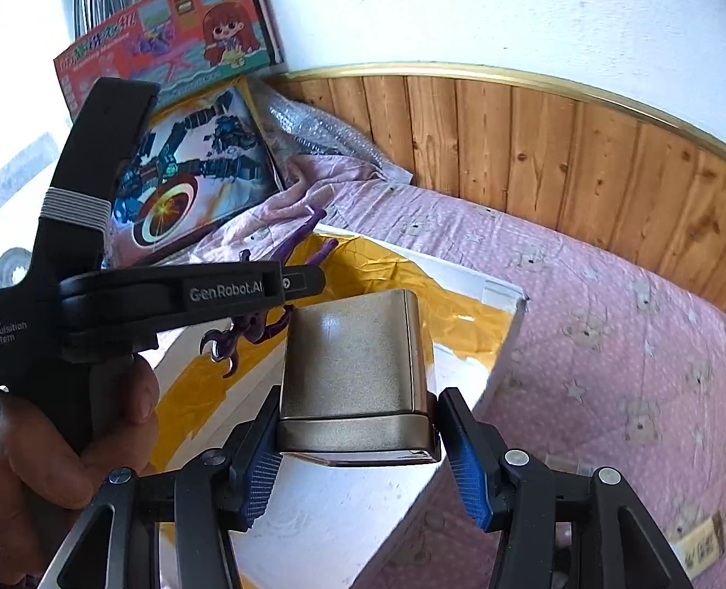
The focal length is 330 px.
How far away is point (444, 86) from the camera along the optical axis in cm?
42.8

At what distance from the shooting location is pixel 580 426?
250mm

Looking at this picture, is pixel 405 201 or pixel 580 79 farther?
pixel 405 201

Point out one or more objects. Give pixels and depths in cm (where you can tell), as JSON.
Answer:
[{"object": "gold tin", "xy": [354, 368], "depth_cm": 9.9}, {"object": "bed", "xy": [635, 346], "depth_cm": 28.9}, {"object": "small packet", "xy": [702, 543]}]

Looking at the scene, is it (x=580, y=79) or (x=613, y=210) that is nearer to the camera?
(x=580, y=79)

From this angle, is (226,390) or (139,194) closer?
(226,390)

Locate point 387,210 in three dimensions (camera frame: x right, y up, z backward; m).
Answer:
(0.041, 0.139, -0.539)

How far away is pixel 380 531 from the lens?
22.3cm

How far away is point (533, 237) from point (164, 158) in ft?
2.283

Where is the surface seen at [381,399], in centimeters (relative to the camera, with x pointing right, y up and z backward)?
(0.5, -3.0, -9.2)

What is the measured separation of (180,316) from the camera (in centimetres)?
8.4

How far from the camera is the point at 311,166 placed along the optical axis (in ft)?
2.050

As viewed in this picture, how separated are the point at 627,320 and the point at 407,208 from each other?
378 millimetres

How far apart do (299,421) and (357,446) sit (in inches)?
0.79

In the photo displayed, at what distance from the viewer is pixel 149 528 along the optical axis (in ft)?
0.179

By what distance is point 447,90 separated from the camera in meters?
0.430

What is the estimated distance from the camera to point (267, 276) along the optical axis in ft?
0.378

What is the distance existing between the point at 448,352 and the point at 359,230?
0.833ft
